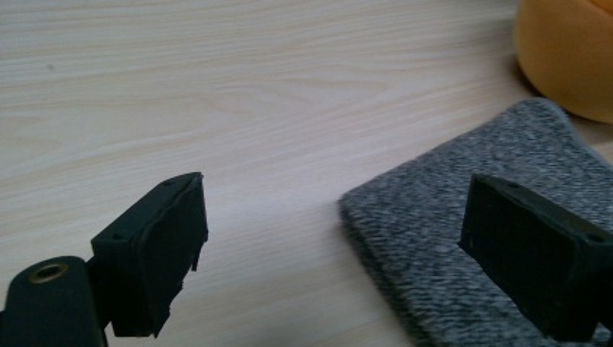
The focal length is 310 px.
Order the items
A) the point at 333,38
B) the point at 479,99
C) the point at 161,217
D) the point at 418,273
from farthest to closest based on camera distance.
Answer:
the point at 333,38 > the point at 479,99 > the point at 418,273 > the point at 161,217

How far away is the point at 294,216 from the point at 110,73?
0.507 feet

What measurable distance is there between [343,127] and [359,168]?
1.19 inches

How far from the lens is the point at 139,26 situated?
22.9cm

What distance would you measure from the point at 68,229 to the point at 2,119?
0.087m

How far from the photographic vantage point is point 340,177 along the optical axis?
174 millimetres

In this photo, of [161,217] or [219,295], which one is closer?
[161,217]

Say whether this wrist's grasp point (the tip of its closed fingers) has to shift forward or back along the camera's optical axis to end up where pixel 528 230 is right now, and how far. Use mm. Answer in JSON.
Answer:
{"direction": "back", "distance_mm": 43}

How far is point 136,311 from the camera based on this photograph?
0.063 metres

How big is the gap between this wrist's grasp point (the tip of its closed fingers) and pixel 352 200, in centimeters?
3.4

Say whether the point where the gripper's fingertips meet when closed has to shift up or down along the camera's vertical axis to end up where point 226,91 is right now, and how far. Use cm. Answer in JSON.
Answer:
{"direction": "up", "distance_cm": 6.0}

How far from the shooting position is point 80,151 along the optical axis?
0.553 feet

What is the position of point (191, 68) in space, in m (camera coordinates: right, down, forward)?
(-0.077, -0.070, 0.210)

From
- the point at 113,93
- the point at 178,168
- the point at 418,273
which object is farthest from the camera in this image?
the point at 113,93

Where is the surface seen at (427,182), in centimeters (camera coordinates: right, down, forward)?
(5.9, 0.4, 15.3)

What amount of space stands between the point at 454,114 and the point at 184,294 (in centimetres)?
19.1

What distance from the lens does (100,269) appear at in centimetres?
6.1

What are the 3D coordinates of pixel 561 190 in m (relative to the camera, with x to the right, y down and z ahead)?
(0.135, 0.009, 0.164)

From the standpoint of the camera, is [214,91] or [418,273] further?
[214,91]

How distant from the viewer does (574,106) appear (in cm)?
20.2

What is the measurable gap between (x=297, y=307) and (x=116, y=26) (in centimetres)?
23.2

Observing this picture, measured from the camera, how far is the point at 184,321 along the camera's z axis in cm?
13.0

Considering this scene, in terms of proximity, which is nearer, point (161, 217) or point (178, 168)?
point (161, 217)

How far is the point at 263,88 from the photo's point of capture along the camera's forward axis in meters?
0.205

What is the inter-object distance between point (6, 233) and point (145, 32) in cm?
15.6

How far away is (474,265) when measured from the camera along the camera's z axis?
132mm

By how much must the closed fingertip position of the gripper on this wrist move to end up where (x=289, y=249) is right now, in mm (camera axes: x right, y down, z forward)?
(-18, 29, 37)
